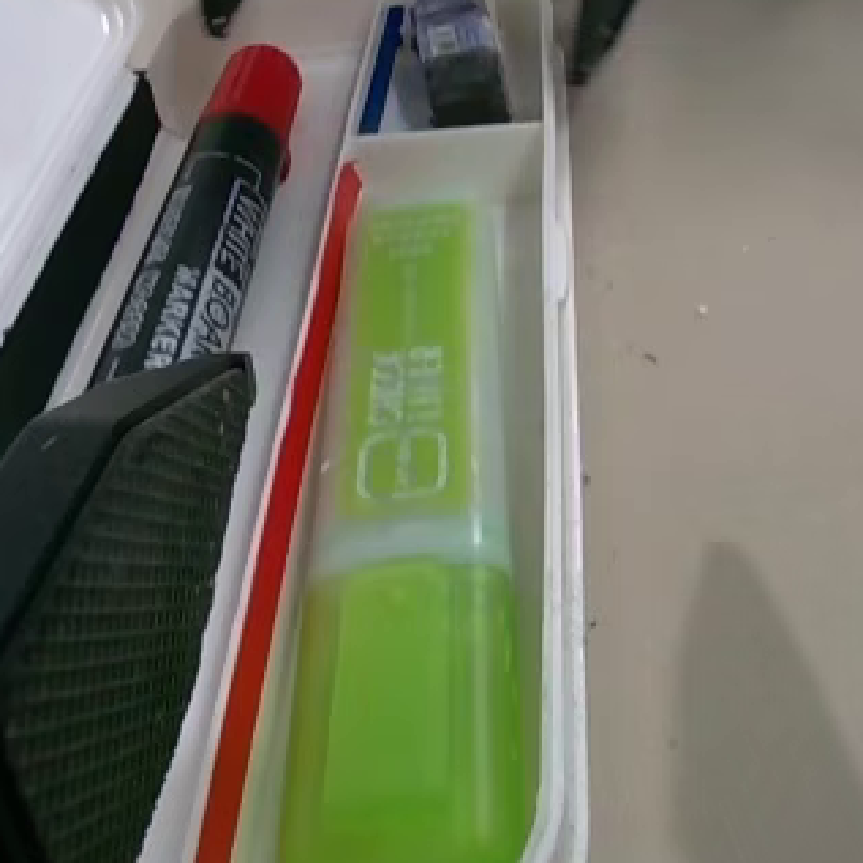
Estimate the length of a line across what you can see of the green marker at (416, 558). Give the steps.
Physical span ≈ 2.6 cm
Endpoints: (311, 558), (510, 558)
Apparent span = 510 − 311 = 199 px
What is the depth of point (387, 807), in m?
0.117
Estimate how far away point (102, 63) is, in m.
0.241
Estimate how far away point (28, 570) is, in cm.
6.2
